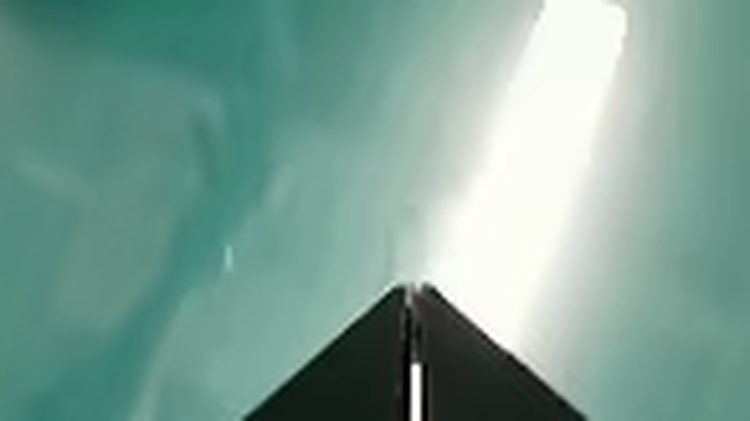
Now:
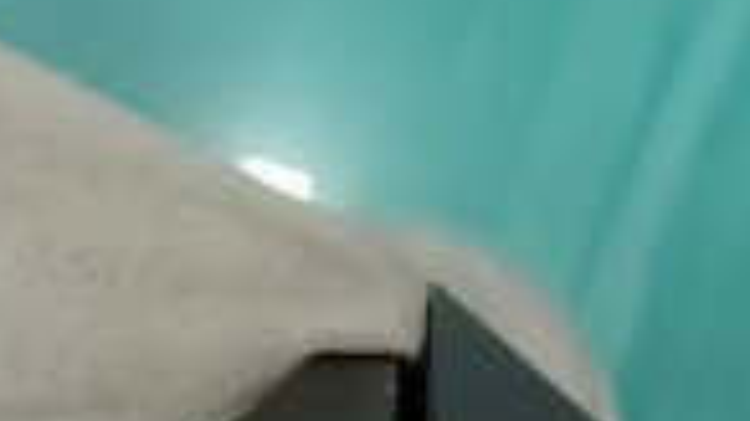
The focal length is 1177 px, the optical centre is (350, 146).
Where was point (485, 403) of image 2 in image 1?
on the gripper
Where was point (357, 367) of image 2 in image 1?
on the gripper
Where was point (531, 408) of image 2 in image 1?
on the gripper
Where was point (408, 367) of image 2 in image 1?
on the gripper
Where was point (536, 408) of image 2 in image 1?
on the gripper
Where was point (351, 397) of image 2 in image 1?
on the gripper
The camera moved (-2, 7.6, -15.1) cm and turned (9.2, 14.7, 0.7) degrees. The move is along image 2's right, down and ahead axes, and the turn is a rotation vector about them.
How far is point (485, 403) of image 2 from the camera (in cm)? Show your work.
Same point in image 1: it moves with the camera, so can't triangulate
Estimated depth ≈ 12.8 cm
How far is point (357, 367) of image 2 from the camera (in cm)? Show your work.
Same point in image 1: it moves with the camera, so can't triangulate
Estimated depth ≈ 13.9 cm
